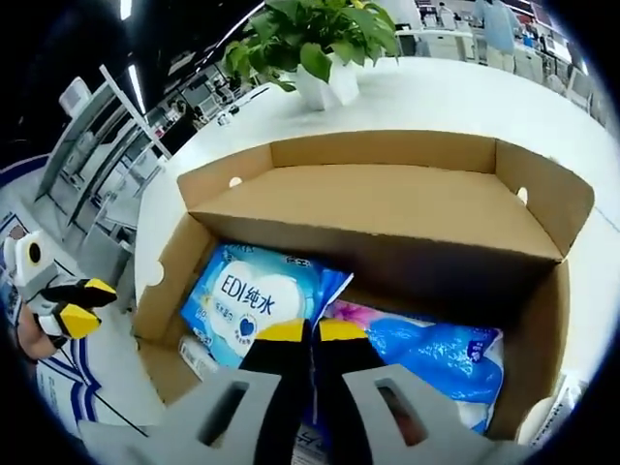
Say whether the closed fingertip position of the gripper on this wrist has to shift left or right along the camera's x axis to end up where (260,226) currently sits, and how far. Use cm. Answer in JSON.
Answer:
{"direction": "left", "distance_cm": 4.7}

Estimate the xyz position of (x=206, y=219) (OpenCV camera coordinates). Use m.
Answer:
(-0.101, -0.009, 0.181)

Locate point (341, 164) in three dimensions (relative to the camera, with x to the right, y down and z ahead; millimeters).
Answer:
(37, -78, 235)

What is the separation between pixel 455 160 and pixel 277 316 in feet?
0.700

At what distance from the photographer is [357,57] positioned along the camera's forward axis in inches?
10.53

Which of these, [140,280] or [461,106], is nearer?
[461,106]

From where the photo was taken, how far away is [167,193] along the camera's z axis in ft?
1.964

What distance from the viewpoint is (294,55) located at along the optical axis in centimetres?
26.7

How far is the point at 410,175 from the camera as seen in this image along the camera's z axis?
163 millimetres

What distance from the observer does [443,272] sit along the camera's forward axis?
9.0cm

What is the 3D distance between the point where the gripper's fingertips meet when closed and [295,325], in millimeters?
34

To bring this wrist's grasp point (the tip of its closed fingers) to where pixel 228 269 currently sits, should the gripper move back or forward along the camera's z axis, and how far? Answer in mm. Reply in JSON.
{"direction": "forward", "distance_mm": 52}

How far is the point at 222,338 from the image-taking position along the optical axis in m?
0.143

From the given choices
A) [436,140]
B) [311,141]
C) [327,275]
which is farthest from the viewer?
[311,141]

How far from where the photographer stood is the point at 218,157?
528 mm

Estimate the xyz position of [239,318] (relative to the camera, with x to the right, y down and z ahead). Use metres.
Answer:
(-0.057, 0.071, 0.145)

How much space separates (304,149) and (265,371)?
0.245 meters

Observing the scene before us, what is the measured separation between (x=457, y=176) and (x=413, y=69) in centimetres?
58.9

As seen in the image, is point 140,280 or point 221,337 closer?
point 221,337

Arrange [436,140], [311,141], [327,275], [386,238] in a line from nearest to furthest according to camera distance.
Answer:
[386,238] → [327,275] → [436,140] → [311,141]

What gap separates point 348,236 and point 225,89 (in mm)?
5870

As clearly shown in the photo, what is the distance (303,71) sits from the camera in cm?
30.9

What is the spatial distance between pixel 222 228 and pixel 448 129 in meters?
0.331

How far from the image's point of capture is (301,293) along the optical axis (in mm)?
134

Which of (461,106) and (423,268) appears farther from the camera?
(461,106)

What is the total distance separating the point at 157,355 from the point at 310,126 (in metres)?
0.452

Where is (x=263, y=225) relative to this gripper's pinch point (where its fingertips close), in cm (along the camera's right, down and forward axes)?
(-4.3, -5.8, 1.0)
